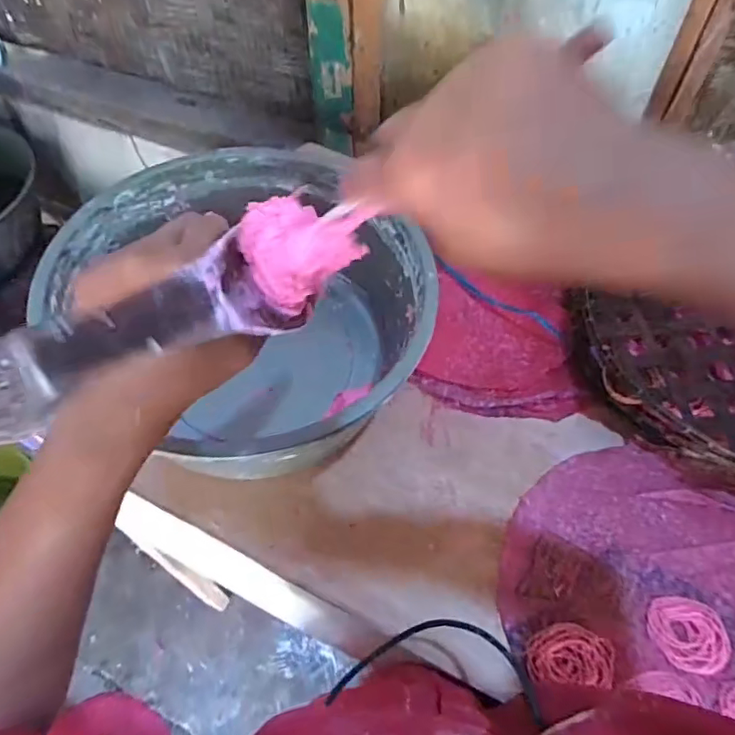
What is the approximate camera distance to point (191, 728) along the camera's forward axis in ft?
4.370

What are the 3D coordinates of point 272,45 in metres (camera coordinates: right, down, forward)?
(-0.186, -0.634, 1.089)

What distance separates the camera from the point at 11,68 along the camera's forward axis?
136.6 centimetres

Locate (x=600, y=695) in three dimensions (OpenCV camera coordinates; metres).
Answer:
(0.156, 0.219, 0.387)

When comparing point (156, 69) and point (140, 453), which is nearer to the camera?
point (140, 453)

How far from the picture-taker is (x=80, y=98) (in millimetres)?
1345

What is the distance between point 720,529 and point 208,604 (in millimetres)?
1210

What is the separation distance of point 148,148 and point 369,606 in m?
1.150

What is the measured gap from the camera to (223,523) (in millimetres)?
642

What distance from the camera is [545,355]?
747 millimetres

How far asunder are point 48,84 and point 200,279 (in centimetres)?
147.2

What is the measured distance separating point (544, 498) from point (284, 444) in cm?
31.9

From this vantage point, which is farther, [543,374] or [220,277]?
[543,374]

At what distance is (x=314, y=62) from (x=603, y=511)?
849 millimetres

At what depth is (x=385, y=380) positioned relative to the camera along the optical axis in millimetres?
560

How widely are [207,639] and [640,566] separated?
1.157m

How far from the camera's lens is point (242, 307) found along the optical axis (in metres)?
0.280

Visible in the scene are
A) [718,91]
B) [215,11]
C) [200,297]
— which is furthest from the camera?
[215,11]

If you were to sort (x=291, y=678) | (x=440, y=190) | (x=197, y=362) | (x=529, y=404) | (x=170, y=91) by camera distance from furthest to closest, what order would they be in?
(x=291, y=678), (x=170, y=91), (x=529, y=404), (x=197, y=362), (x=440, y=190)

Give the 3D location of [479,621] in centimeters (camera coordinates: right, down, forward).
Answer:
(11.4, 25.9, 58.7)

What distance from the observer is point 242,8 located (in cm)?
105.7

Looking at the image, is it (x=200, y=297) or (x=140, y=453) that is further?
(x=140, y=453)

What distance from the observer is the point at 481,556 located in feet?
2.047
